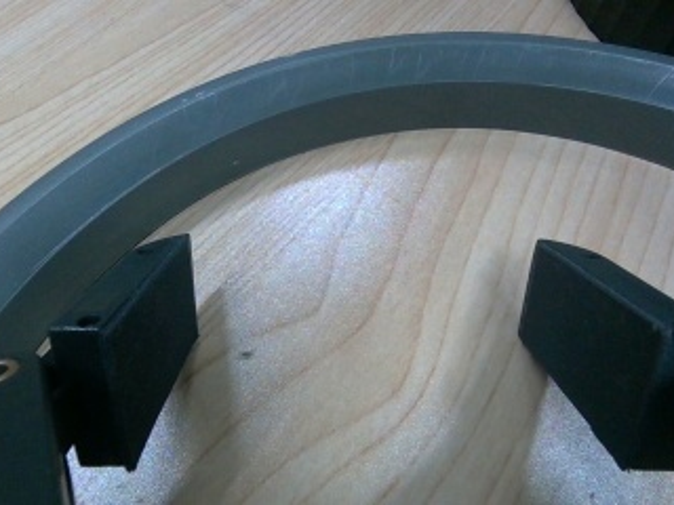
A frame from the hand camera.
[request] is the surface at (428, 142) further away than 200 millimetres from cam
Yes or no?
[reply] no
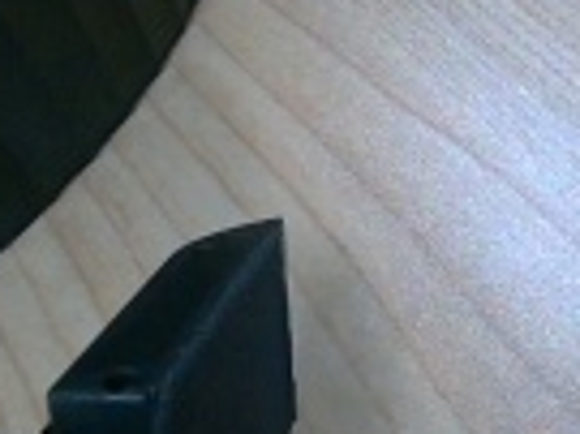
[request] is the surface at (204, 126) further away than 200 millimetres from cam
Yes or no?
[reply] no
